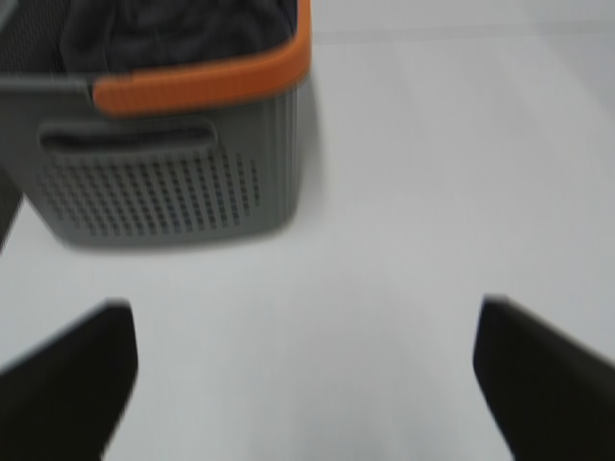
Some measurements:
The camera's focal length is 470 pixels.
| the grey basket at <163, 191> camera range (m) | 0.378 |
